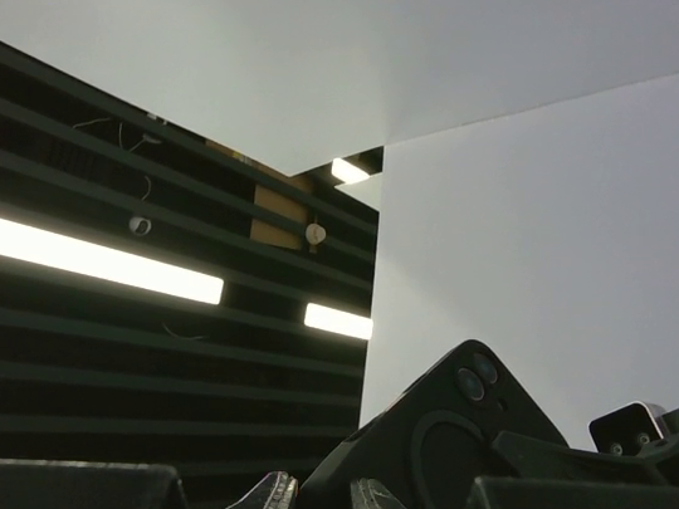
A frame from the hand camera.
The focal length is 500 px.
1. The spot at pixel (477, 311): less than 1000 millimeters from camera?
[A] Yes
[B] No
A
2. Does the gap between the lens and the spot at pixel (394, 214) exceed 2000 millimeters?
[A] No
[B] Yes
A
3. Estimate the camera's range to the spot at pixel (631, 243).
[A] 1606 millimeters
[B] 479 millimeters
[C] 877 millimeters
B
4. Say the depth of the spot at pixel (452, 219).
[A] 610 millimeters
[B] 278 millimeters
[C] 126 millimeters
A
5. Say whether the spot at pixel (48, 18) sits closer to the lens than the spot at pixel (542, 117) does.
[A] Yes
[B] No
A
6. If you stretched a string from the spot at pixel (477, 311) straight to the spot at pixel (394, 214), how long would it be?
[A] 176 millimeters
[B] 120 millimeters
A
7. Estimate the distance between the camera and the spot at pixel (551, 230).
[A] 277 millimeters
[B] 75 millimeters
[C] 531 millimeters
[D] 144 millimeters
C
